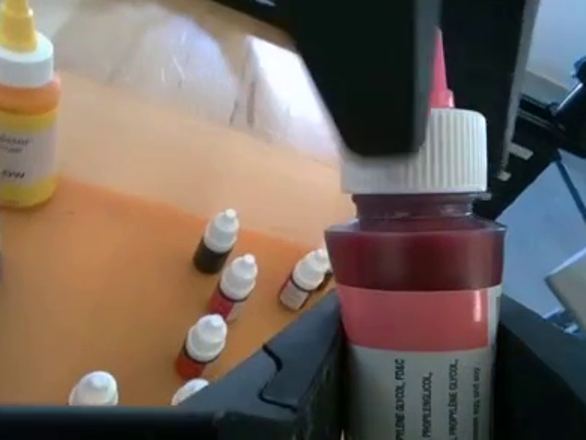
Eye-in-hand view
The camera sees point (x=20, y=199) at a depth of 277 millimetres.
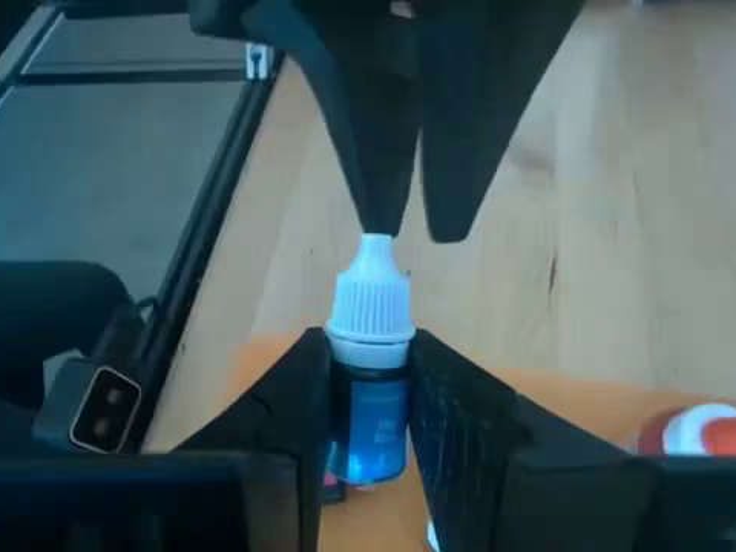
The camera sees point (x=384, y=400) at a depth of 97 millimetres.
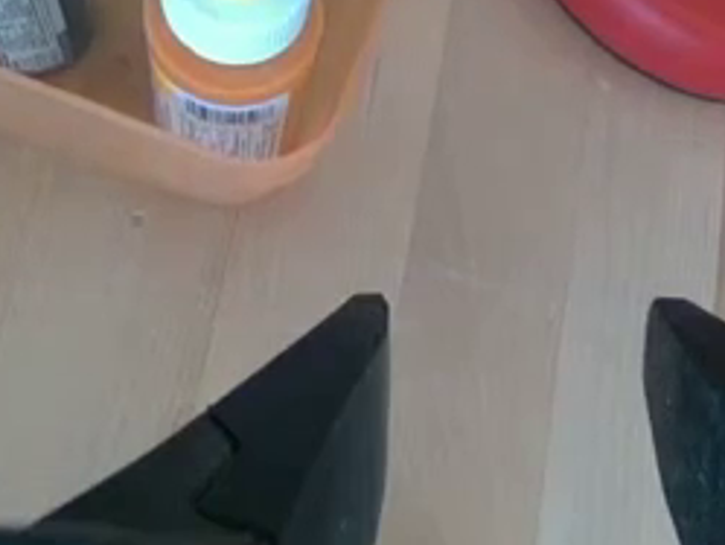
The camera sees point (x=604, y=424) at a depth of 261 millimetres.
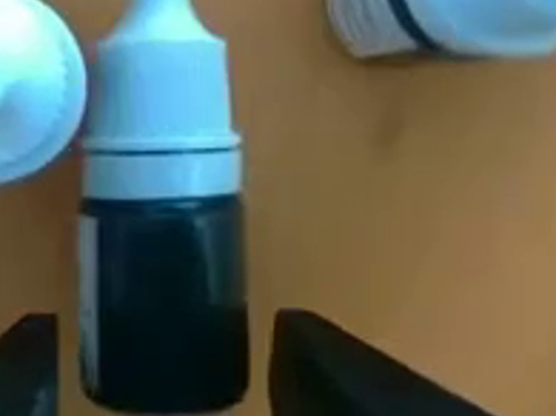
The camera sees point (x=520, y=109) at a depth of 125 millimetres.
